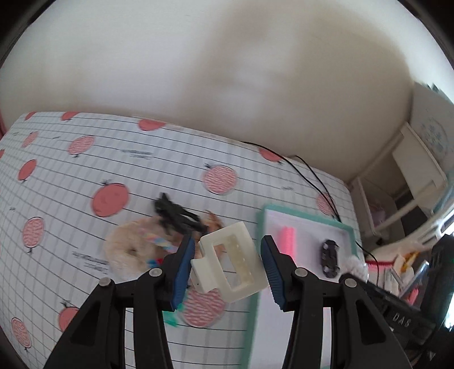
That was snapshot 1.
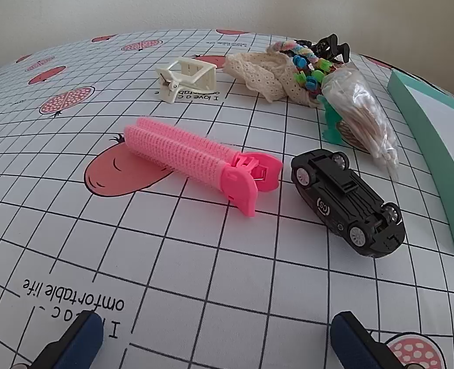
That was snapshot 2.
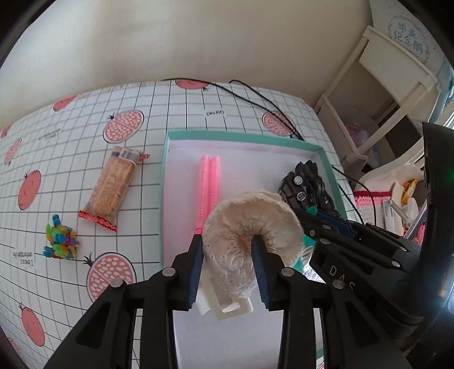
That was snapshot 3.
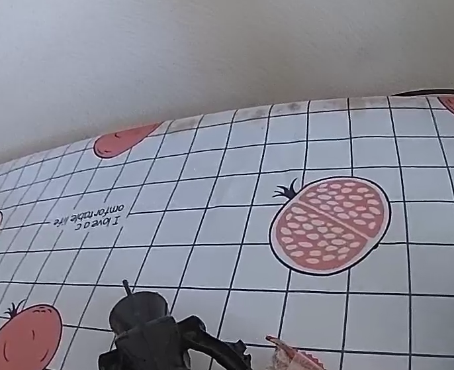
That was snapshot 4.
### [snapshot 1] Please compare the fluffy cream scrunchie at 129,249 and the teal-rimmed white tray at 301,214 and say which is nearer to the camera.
I'd say the fluffy cream scrunchie.

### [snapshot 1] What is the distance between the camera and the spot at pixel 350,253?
About 29.8 cm from the camera.

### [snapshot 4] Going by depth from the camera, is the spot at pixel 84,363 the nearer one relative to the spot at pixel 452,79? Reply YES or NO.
YES.

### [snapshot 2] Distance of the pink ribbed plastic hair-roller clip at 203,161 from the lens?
Roughly 15.1 cm from the viewpoint.

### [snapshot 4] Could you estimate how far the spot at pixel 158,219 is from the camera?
That's 25.5 cm.

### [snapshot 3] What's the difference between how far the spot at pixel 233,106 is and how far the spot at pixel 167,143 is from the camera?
Close to 7.0 cm.

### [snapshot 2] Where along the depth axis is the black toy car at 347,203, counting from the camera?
That's 12.7 cm.

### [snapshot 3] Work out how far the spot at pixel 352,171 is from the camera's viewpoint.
About 31.4 cm from the camera.

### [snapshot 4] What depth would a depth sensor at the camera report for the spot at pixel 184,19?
It's about 35.2 cm away.

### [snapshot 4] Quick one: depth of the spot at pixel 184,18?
The depth is 35.1 cm.

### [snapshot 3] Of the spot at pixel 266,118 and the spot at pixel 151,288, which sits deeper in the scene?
The spot at pixel 266,118.

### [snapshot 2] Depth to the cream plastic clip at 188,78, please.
23.5 cm or so.

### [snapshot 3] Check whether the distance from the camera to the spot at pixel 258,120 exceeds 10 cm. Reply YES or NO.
YES.

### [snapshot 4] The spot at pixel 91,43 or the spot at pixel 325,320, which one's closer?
Looks like the spot at pixel 325,320.

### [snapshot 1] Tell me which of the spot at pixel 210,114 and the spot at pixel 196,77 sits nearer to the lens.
It's the spot at pixel 196,77.

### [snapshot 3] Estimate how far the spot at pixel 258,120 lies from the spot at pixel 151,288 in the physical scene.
Straight line: 27.2 cm.

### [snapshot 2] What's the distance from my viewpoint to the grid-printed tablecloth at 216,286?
Maybe 11.9 cm.

